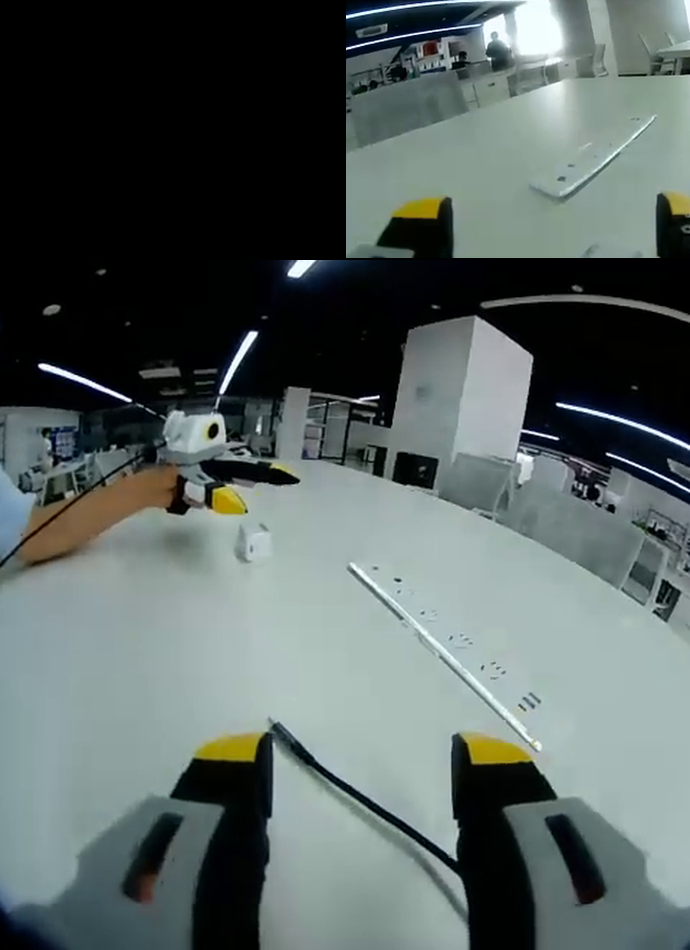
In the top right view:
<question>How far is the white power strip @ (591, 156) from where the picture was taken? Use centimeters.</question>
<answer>31.7 centimeters.</answer>
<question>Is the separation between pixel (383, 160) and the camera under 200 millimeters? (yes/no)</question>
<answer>No.</answer>
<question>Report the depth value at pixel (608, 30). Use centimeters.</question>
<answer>412.9 centimeters.</answer>
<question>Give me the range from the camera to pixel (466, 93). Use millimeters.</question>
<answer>2269 millimeters.</answer>
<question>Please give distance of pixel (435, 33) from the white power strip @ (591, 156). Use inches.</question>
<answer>255.1 inches.</answer>
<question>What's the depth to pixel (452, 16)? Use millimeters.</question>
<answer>5614 millimeters.</answer>
